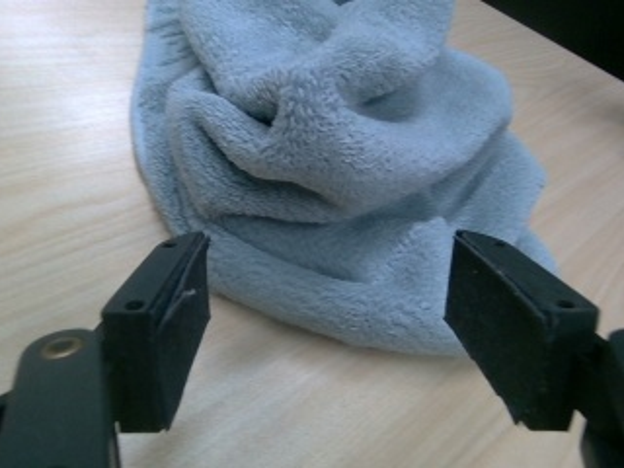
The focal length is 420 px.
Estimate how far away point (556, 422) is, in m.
0.07
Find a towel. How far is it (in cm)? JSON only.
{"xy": [334, 158], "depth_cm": 14.6}
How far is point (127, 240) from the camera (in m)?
0.17
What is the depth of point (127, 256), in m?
0.17
